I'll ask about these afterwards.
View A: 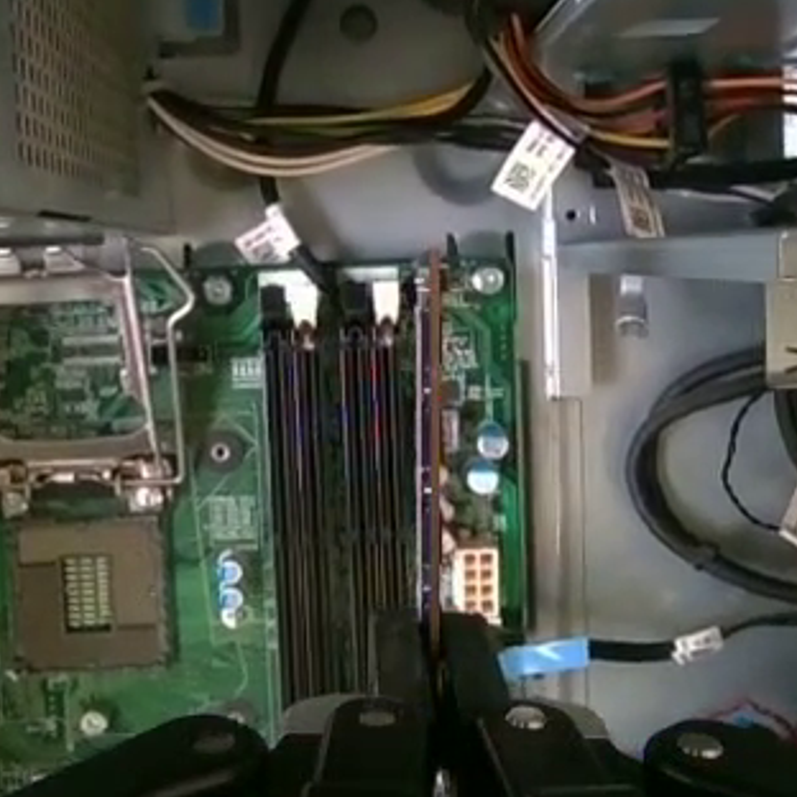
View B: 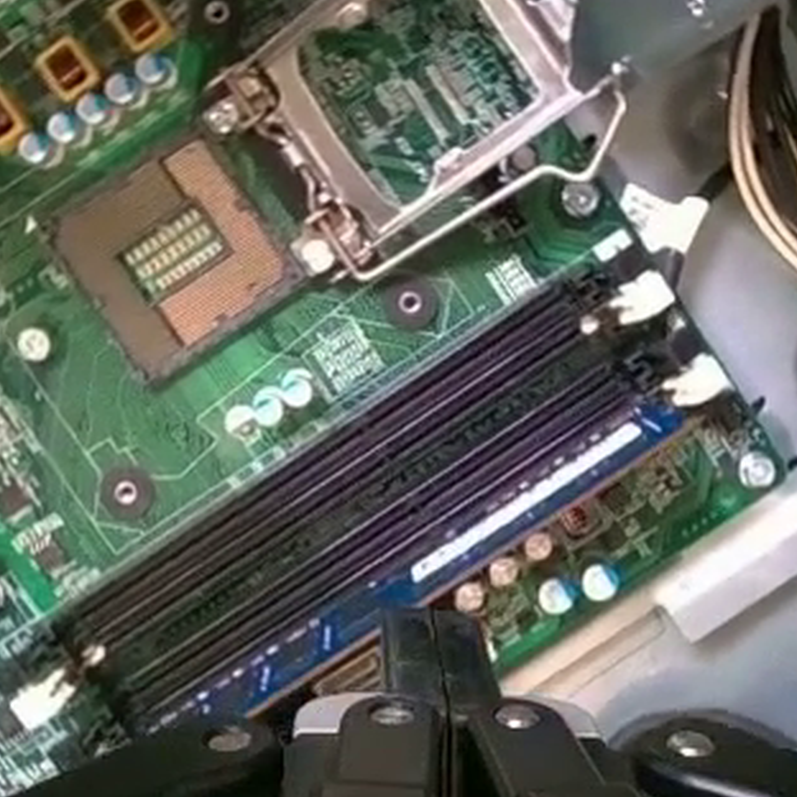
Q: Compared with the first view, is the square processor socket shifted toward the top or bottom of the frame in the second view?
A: top
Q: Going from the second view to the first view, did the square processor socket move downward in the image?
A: yes
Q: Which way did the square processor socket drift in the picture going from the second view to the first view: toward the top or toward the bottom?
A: toward the bottom
